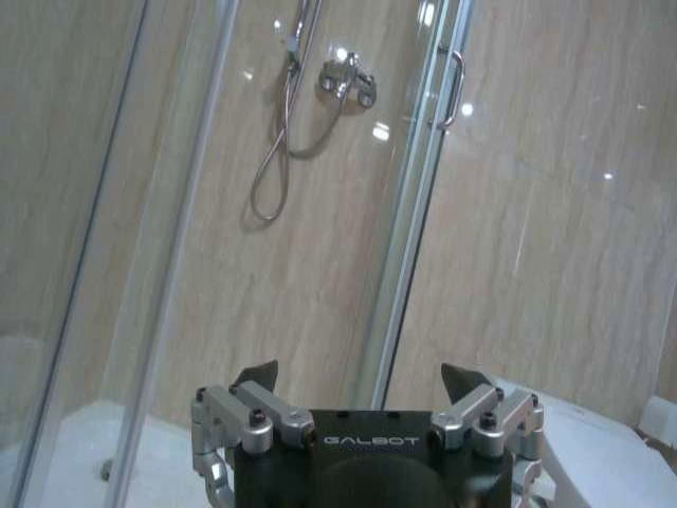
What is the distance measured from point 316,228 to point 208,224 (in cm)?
36.2

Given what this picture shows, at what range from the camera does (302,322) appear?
1187 millimetres

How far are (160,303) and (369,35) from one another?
3.534 ft

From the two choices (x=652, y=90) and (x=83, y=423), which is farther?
(x=652, y=90)

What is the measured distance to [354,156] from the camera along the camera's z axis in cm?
122.8

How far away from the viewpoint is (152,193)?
3.792ft

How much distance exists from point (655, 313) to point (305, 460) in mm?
1654

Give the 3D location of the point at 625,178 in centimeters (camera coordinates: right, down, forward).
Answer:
(105.6, -22.2, 129.2)

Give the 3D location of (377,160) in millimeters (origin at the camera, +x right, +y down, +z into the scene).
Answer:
(122, -259, 1234)

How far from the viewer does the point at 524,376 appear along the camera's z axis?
1.242m

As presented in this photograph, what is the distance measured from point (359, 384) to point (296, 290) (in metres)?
0.324

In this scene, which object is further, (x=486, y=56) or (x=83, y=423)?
(x=486, y=56)

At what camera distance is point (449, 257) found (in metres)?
1.241

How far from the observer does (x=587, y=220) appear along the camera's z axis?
4.200 feet

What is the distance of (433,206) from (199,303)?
83.6 centimetres

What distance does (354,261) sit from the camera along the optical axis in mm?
1211

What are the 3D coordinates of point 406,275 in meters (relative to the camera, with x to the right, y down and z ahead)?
(0.151, 0.031, 0.820)

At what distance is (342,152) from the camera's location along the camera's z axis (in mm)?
1224

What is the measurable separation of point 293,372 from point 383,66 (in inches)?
34.30

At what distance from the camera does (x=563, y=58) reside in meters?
1.280
